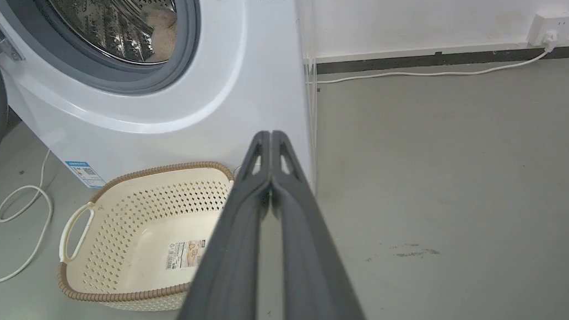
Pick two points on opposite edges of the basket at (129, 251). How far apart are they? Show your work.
Actual span ≈ 24.8 cm
Edges: (107, 304), (165, 166)
Apparent span = √((165 - 107)² + (304 - 166)²) = 150 px
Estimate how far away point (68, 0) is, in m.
0.499
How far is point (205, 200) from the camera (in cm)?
59.9
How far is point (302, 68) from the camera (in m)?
0.373
